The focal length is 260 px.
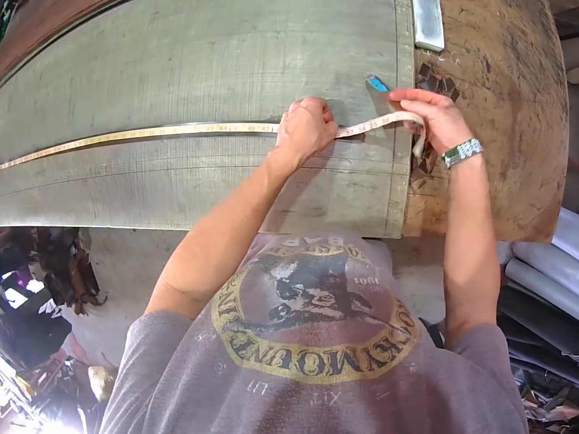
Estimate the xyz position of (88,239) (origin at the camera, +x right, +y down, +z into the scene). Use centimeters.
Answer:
(-142.4, 12.2, 141.6)

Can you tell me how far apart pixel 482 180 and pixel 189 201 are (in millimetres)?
499

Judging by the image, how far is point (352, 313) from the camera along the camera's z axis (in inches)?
8.63

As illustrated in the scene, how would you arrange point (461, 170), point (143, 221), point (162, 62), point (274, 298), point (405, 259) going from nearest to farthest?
point (274, 298) → point (461, 170) → point (162, 62) → point (143, 221) → point (405, 259)

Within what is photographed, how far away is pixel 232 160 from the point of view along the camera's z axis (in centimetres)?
46.0

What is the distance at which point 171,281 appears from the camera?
0.851ft

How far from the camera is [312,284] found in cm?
28.0

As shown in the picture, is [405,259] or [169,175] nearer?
[169,175]

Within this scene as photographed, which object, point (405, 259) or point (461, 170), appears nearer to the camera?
point (461, 170)

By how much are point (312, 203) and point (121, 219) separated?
430 millimetres

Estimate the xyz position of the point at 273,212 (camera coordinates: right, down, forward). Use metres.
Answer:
(-0.029, -0.008, 0.479)

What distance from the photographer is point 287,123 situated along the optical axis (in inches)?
14.38

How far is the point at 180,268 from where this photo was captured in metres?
0.266

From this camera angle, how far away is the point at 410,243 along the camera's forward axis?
4.718 feet

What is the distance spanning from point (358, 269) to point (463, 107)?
0.426 meters

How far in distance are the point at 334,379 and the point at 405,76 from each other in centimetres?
48.3

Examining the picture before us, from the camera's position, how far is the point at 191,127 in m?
0.447

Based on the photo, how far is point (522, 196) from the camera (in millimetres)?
453

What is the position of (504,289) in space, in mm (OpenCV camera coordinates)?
(1714, 541, 1474)

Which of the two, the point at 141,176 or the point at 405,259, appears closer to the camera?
the point at 141,176

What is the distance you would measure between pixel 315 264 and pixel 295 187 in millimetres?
192

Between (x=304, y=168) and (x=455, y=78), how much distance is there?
38.2 cm

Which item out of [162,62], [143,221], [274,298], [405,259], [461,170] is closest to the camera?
[274,298]
